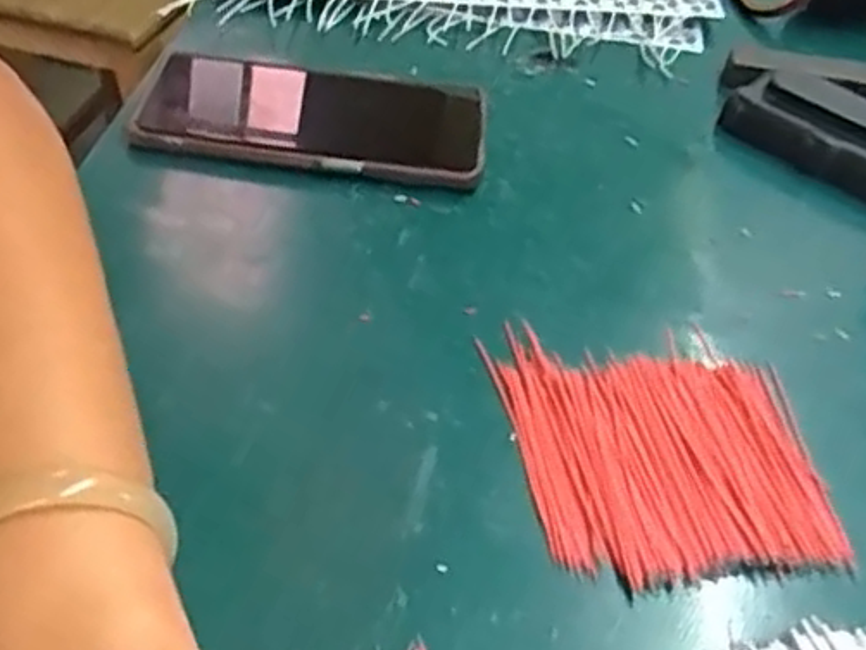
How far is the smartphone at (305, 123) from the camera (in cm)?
47.7
